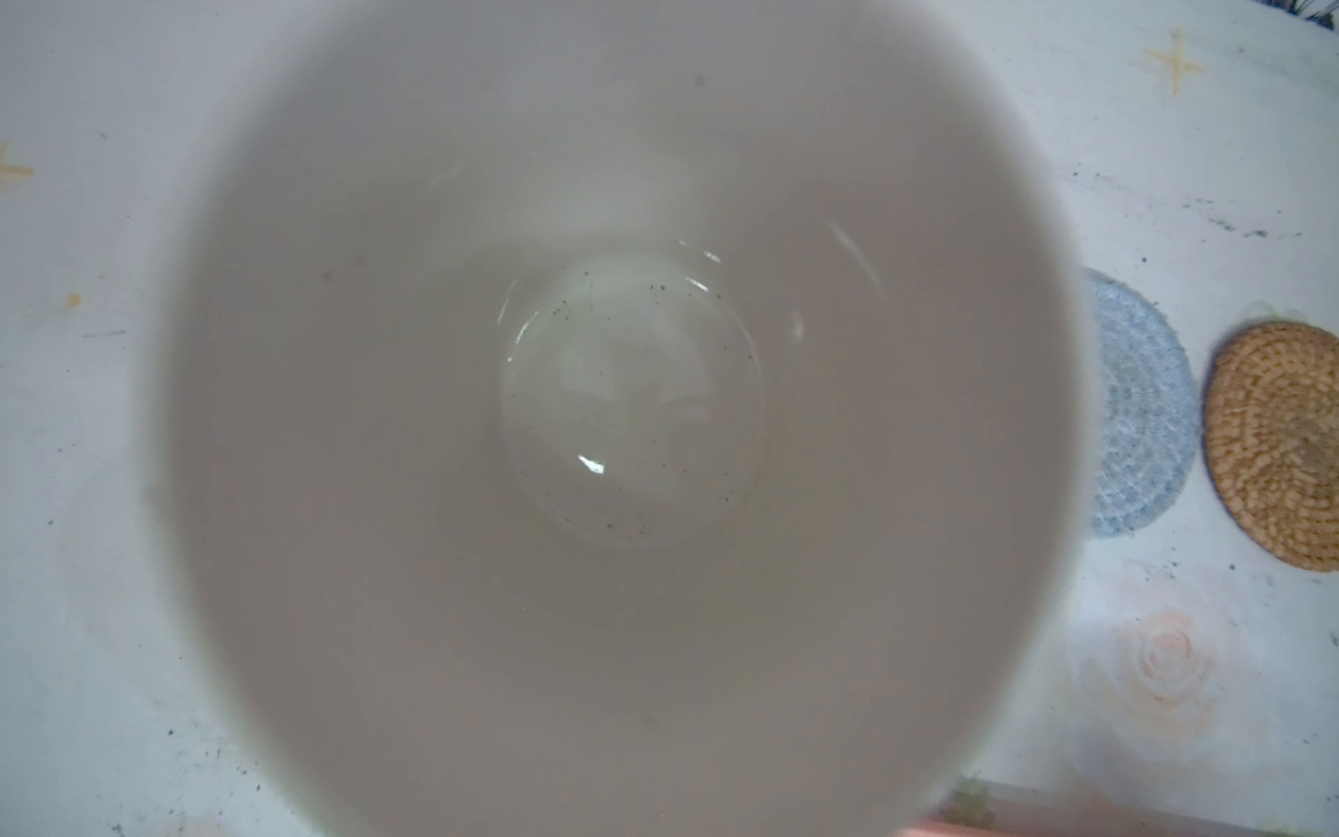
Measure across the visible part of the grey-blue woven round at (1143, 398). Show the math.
Actual size ≈ 9.5 cm
Opposite edges: (1142, 296), (1146, 525)
Size in the image = sqrt((1146 - 1142)^2 + (525 - 296)^2) = 229 px
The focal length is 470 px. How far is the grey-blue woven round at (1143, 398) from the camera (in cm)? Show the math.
Depth = focal length * actual size / size in the image = 470 * 9.5 / 229 = 19.5 cm
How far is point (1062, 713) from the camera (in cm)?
19.1
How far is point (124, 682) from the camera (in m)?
0.156
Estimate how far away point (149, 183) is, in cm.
17.5
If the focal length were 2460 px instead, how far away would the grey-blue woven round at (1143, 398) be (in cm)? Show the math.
Depth = focal length * actual size / size in the image = 2460 * 9.5 / 229 = 102.1 cm
